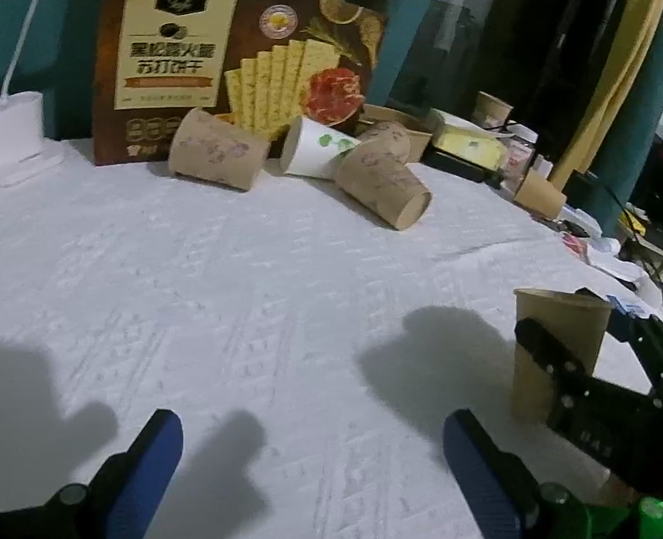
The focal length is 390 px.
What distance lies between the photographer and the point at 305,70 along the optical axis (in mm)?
407

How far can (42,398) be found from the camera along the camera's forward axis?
151 mm

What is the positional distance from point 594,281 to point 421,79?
1.138m

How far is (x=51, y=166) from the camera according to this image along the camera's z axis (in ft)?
1.071

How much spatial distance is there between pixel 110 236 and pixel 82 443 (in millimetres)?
175

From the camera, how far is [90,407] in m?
0.160

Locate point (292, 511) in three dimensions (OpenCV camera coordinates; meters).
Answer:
(-0.017, 0.113, 0.154)

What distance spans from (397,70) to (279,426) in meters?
0.593

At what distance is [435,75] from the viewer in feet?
4.280

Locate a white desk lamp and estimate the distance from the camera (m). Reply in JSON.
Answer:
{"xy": [10, 147], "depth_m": 0.287}

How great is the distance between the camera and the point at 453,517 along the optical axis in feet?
0.557

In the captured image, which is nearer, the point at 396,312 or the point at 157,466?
the point at 157,466

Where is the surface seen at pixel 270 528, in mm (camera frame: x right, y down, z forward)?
(-27, 117, 144)

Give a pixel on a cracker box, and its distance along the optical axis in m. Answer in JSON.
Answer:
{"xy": [247, 53], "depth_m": 0.360}

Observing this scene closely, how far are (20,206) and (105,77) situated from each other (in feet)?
0.495

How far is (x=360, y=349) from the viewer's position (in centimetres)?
25.1

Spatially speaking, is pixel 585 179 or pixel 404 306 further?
pixel 585 179

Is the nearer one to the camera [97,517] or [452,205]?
[97,517]

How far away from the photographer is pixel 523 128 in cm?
65.8
